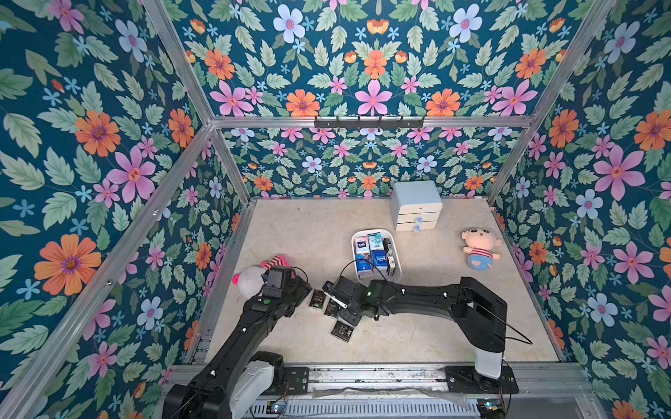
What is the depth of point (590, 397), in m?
0.732
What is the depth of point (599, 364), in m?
0.724
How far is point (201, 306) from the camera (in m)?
0.934
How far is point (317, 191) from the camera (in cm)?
123.4
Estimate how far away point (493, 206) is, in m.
1.249
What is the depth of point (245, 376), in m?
0.576
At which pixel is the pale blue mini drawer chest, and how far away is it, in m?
(416, 207), 0.994 m
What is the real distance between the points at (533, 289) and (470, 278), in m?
0.680
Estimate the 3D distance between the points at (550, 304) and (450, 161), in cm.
65.5
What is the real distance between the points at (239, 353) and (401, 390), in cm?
49.6
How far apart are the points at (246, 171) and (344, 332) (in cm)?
80.5
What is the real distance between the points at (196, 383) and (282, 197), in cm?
92.6
